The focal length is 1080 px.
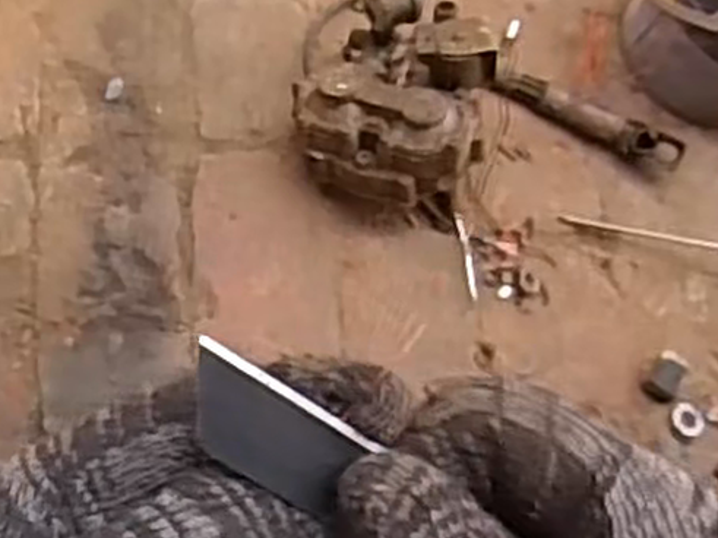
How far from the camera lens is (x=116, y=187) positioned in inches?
33.40

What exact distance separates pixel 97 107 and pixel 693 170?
504mm

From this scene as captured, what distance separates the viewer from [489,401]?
8.50 inches

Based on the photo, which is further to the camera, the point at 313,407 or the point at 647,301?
the point at 647,301

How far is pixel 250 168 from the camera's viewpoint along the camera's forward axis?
87.9cm

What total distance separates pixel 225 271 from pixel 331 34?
0.231 metres

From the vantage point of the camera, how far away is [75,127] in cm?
85.9

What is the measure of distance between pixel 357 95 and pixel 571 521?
0.650 metres

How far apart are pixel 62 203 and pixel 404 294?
0.280 meters

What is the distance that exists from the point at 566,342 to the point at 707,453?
0.126 meters

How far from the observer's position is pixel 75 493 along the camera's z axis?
217 mm

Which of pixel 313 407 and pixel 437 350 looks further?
pixel 437 350

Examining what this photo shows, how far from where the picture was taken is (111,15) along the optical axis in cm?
89.7

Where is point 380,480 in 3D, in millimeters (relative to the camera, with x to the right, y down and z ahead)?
(3, 37, 201)

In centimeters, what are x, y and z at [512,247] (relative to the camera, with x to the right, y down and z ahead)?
(11.8, -1.9, 92.4)

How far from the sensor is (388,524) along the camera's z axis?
0.648 ft

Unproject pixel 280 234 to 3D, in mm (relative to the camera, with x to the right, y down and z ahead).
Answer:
(-65, -28, 866)

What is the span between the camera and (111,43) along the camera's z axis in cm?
88.9

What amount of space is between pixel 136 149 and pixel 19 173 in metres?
0.098

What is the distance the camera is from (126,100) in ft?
2.880
